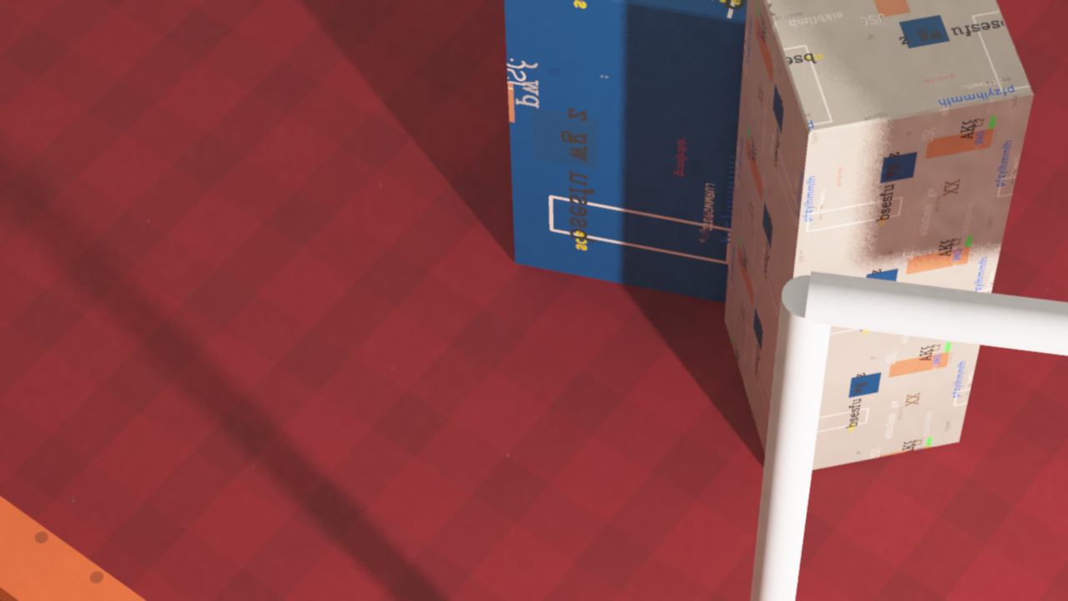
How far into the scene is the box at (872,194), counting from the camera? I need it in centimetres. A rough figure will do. 84 cm
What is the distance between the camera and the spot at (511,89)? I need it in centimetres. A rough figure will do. 94 cm
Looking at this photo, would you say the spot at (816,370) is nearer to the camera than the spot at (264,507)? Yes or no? Yes
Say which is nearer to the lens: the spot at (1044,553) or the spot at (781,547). The spot at (781,547)
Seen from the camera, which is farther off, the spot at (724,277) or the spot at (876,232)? The spot at (724,277)
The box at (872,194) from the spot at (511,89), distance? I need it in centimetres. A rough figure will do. 16 cm
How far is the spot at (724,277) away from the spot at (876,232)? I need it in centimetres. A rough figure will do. 15 cm
